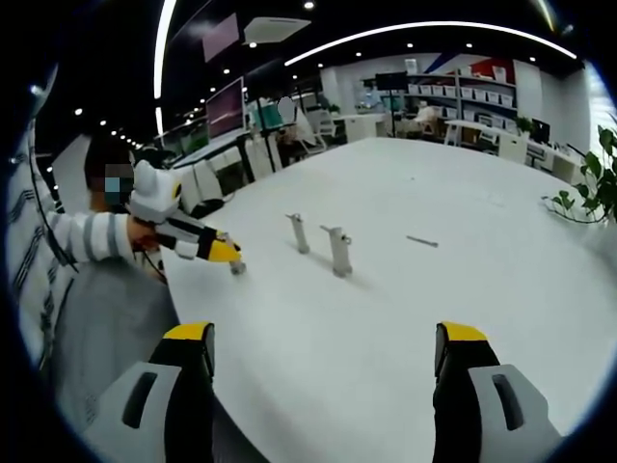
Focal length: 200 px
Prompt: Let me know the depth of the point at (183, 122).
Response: The camera is 393.5 cm from the point at (183, 122).

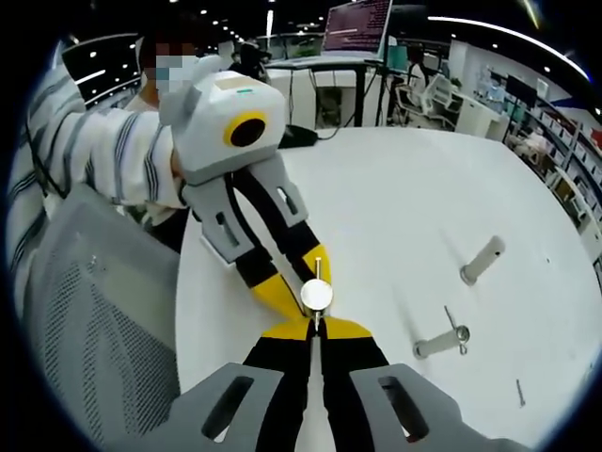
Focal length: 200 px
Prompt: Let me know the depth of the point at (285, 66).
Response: The camera is 37.1 cm from the point at (285, 66).

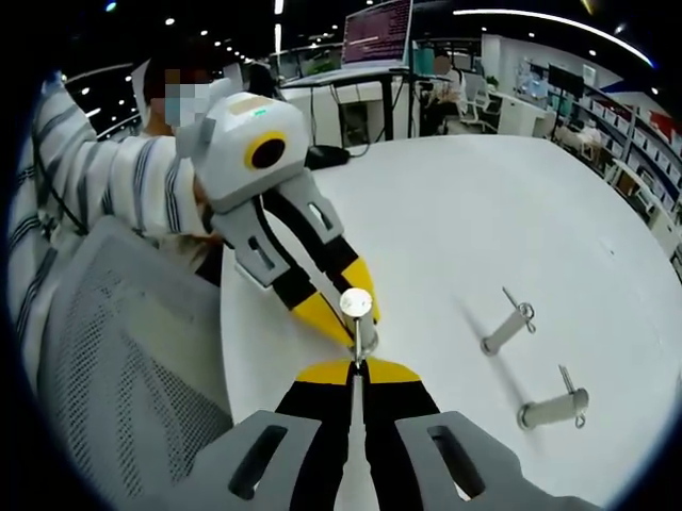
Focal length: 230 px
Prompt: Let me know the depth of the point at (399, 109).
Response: The camera is 158.7 cm from the point at (399, 109).

